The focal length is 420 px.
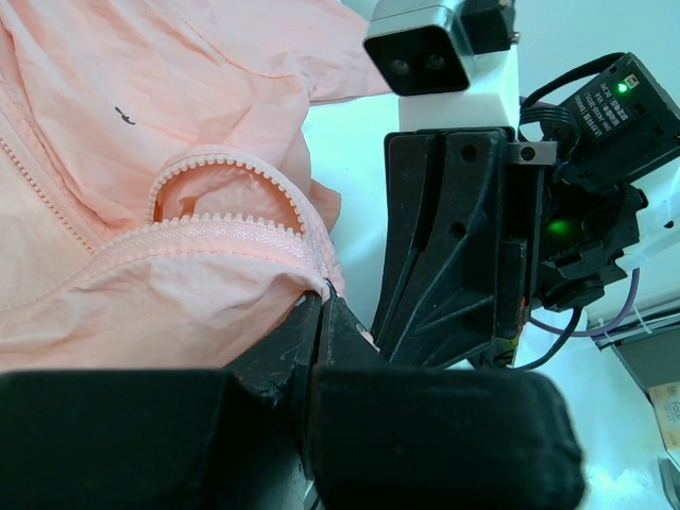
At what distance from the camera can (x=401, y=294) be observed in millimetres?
180

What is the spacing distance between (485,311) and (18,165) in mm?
246

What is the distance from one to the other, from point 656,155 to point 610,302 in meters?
0.569

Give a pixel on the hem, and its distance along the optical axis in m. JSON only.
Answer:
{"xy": [287, 277], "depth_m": 0.130}

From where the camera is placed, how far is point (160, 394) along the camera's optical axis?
0.033 m

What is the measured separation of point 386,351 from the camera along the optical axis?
6.62 inches

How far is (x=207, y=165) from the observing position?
14.9 cm

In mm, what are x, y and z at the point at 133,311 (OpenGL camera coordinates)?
(-62, -16, -124)

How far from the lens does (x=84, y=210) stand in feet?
0.736

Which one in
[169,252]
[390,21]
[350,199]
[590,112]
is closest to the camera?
[169,252]

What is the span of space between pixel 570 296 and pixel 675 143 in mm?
195

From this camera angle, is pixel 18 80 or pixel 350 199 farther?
pixel 350 199

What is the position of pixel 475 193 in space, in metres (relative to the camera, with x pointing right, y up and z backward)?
(0.057, 0.027, -0.175)

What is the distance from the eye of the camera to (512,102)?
0.190 meters

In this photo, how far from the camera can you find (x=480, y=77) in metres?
0.189

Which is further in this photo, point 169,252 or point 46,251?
point 46,251

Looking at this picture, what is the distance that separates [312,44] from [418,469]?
53.3 centimetres

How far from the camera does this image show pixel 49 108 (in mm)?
229
